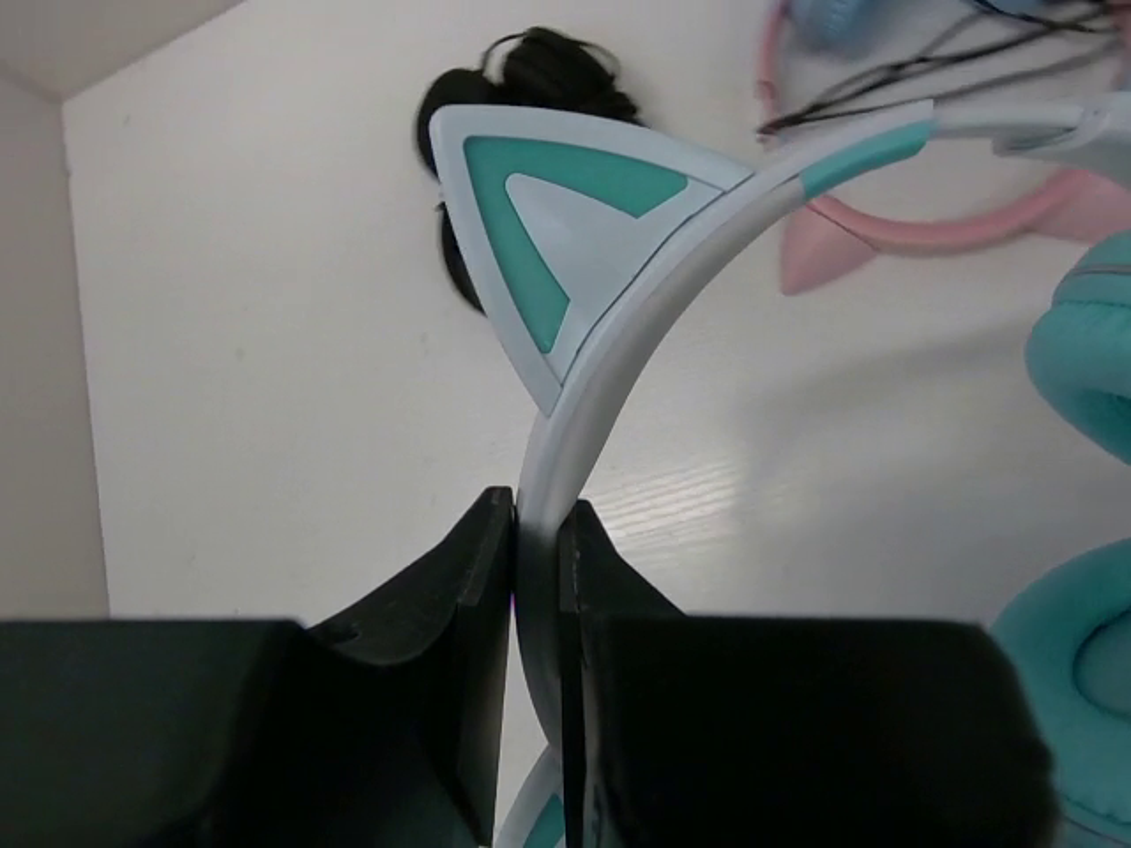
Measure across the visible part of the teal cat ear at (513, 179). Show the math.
Physical size ≈ 4.1 cm
Edges: (437, 116), (634, 280)
Size in pixels = √((634 - 437)² + (280 - 116)²) = 256 px
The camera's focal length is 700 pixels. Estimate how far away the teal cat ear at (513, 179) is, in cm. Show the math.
Depth = focal length · physical size / size in pixels = 700 · 4.1 / 256 = 11.2 cm
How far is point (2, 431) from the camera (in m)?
0.49
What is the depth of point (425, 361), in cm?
45.5
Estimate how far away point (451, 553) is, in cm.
10.6
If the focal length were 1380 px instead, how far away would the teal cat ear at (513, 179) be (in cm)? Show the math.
Depth = focal length · physical size / size in pixels = 1380 · 4.1 / 256 = 22.1 cm
